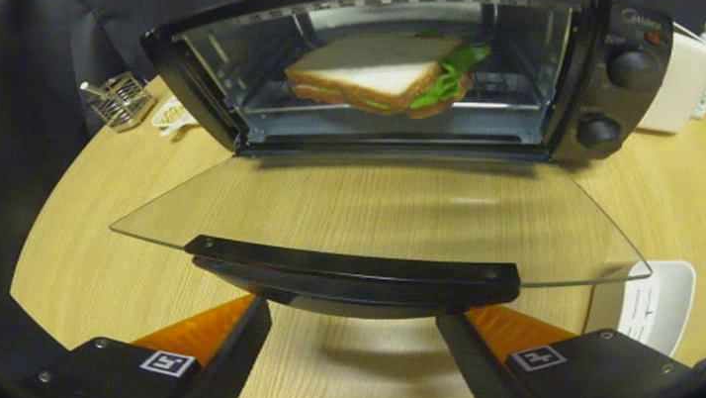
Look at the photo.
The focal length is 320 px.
Question: Where in the image do you see the black toaster oven, and how far from the camera (in cm)? If it isn't there, say 'none'.
Answer: (600,65), 13.3cm

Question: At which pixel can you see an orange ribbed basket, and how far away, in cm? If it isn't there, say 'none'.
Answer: none

